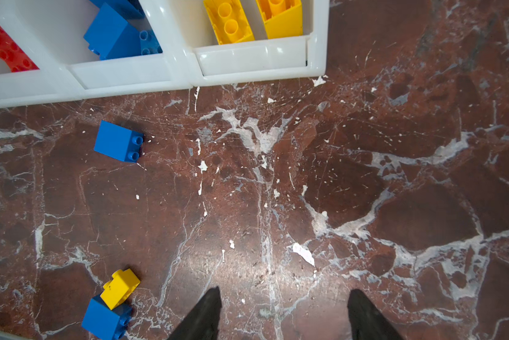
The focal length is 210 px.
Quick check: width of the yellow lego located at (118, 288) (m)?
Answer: approx. 0.023 meters
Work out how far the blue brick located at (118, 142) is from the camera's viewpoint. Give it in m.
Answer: approx. 0.214 meters
